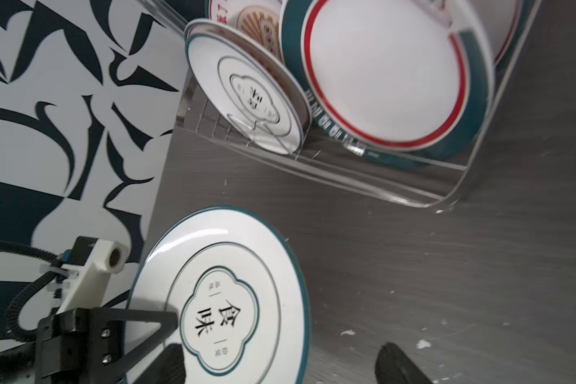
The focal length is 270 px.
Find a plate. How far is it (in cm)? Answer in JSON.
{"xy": [385, 45], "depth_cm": 23.6}
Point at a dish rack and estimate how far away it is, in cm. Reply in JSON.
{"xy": [341, 172], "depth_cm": 35.5}
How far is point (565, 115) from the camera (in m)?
0.232
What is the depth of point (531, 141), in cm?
24.2
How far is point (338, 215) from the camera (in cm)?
34.3
